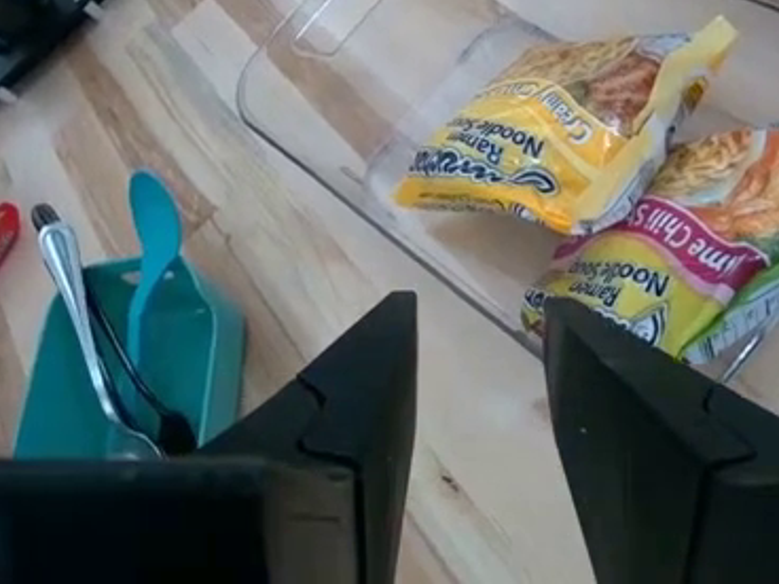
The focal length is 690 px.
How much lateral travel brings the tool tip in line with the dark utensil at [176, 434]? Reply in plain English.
The side-to-side move that centers the gripper on the dark utensil at [176, 434] is 141 mm left.

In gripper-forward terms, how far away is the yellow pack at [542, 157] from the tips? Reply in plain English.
Measured along the approach axis, the fingertips are short of the yellow pack at [542, 157] by 175 mm.

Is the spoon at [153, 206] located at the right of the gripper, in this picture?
no

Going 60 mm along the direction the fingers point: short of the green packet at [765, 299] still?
yes

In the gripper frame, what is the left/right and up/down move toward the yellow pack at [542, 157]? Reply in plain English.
The sideways and vertical offset from the gripper's axis to the yellow pack at [542, 157] is 40 mm right and 25 mm down.

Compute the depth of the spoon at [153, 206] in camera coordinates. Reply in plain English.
Looking through the camera, the spoon at [153, 206] is about 354 mm away.

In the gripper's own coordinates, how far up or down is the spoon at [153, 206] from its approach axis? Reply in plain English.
The gripper's vertical error to the spoon at [153, 206], expressed in its own frame, is 69 mm down.

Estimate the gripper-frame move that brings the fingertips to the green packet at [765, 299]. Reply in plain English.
Measured from the fingertips in the gripper's own frame, the green packet at [765, 299] lies 95 mm right, 45 mm down and 90 mm forward.

